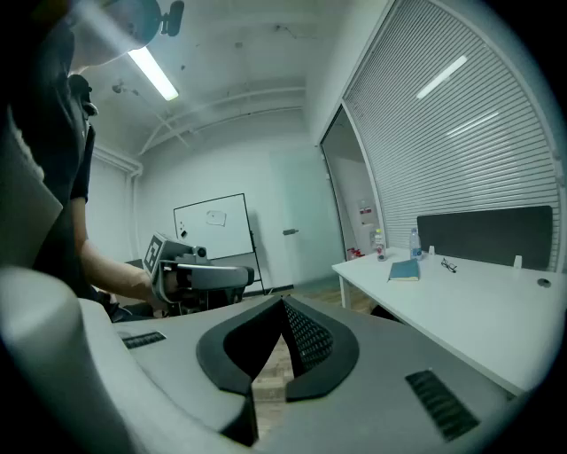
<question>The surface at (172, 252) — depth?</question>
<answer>about 0.5ft</answer>
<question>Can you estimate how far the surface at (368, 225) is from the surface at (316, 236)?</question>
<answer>about 3.2ft</answer>
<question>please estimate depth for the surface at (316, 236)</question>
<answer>about 6.6ft</answer>
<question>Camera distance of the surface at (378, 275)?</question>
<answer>about 2.0ft</answer>
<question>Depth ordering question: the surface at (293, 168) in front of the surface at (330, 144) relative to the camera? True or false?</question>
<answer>true</answer>
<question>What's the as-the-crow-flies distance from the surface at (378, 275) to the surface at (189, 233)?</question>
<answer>about 7.5ft</answer>
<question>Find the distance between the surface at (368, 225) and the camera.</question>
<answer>about 6.9ft</answer>
